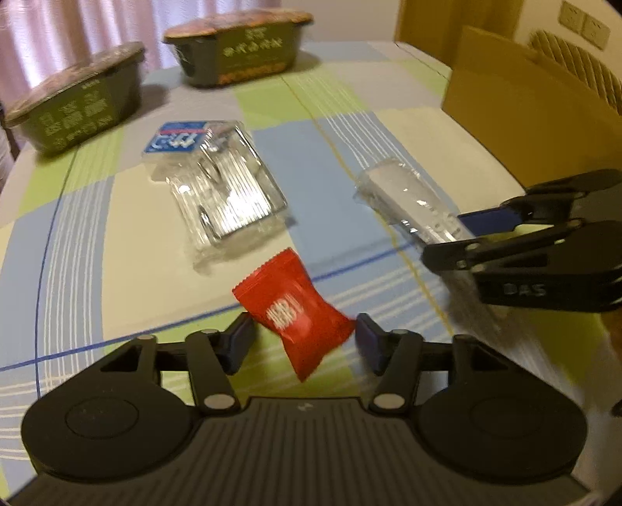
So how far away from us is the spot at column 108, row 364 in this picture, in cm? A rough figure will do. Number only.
7

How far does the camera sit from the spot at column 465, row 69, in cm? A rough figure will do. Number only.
26

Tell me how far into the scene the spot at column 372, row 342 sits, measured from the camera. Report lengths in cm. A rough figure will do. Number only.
12

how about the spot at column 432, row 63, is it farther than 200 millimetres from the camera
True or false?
true

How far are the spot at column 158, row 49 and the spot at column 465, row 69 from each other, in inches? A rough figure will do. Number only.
50

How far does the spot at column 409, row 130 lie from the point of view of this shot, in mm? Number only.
289

